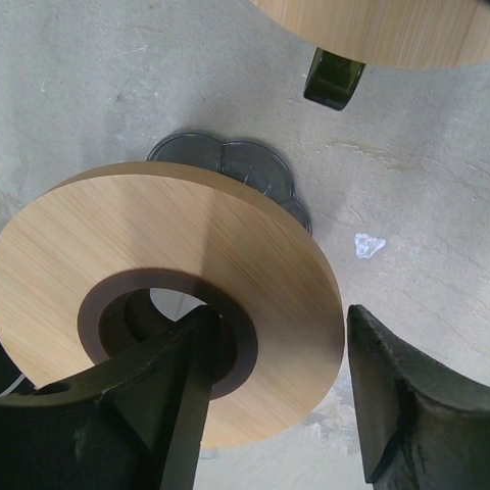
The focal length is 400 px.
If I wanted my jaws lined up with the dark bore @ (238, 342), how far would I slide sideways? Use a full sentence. The lateral offset of the dark bore @ (238, 342) from the gripper fingertips is 0.5 inches left.
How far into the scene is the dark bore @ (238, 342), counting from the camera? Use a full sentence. The distance between the lens and the dark bore @ (238, 342) is 5.3 inches.
